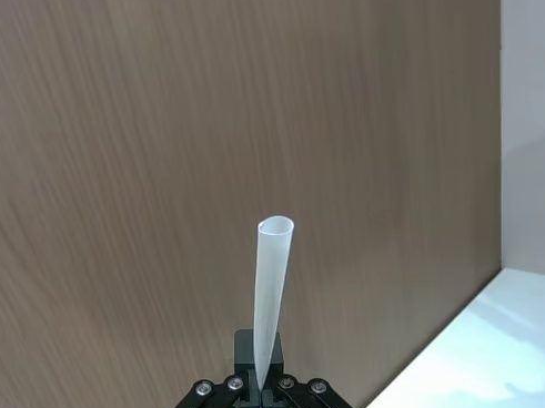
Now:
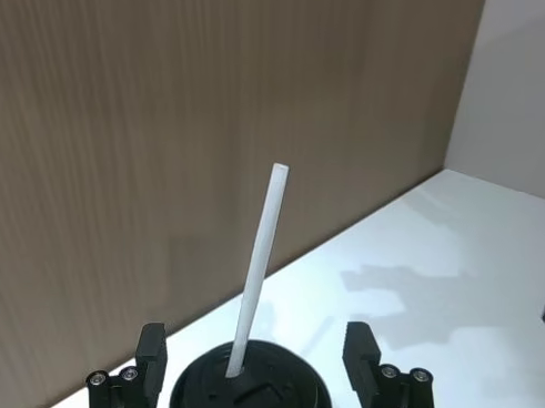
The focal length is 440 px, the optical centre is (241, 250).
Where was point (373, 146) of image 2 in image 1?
[428, 273]
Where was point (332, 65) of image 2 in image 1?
[375, 226]
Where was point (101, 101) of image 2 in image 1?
[198, 325]
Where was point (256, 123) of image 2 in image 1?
[320, 295]
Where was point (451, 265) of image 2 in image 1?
[536, 378]
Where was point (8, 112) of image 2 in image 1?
[134, 357]
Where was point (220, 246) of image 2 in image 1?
hidden
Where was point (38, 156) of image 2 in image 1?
[156, 381]
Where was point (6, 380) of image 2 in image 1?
out of view
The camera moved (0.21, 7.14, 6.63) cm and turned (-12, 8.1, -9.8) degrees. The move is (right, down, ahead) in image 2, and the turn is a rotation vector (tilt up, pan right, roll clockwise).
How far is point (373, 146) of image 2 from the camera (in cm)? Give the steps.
In image 1: (428, 273)
Lens distortion: small
Corrected for the turn = (428, 273) rotated by (12, -8.1, 9.8) degrees = (360, 207)
Disparity in y = 207 − 146 = 61 px
Pixels from centre = 207 − 250 = -43 px
Depth = (focal length × move down − pixels from centre × move ahead) ÷ disparity = (440 × 7.14 − (-43) × 6.63) ÷ 61 = (3141.6 − (-285.09)) ÷ 61 = 3426.69 ÷ 61 = 56.2 cm
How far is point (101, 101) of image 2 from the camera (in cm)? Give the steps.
In image 1: (198, 325)
Lens distortion: small
Corrected for the turn = (198, 325) rotated by (12, -8.1, 9.8) degrees = (130, 219)
Disparity in y = 219 − 101 = 118 px
Pixels from centre = 219 − 250 = -31 px
Depth = (focal length × move down − pixels from centre × move ahead) ÷ disparity = (440 × 7.14 − (-31) × 6.63) ÷ 118 = (3141.6 − (-205.53)) ÷ 118 = 3347.13 ÷ 118 = 28.4 cm
